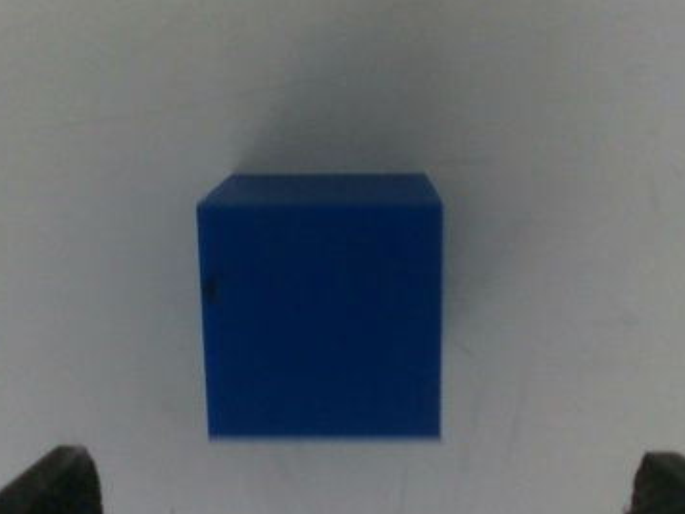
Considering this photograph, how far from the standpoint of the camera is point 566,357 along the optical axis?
0.224 metres

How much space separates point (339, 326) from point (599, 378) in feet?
0.285

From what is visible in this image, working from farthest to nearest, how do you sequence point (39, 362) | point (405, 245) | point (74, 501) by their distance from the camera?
point (39, 362), point (405, 245), point (74, 501)

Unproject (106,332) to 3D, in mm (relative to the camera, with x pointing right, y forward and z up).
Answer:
(-61, 224, -19)

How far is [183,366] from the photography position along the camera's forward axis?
0.225 metres

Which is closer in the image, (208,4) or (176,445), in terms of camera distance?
(208,4)

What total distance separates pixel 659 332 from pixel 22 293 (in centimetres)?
16.2

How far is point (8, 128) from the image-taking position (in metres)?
0.214

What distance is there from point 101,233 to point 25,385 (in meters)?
0.046

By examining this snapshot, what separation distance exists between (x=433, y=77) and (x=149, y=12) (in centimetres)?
6.9

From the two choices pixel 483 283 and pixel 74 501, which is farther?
pixel 483 283

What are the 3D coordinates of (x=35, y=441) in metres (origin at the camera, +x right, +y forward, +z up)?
(-0.082, 0.231, -0.050)

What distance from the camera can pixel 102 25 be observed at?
0.205 metres

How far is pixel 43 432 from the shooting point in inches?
9.03

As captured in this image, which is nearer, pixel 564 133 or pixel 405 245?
pixel 405 245

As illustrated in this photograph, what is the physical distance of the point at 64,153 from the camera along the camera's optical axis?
0.217m

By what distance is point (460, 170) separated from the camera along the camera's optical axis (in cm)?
21.3

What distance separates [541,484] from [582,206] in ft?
0.247

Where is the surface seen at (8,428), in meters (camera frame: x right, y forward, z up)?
(-0.089, 0.230, -0.046)

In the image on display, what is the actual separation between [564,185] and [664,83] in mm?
32

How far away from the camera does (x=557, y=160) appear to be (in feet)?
0.702

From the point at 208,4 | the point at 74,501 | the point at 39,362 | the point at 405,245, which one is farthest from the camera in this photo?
the point at 39,362

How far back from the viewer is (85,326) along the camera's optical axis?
223 millimetres
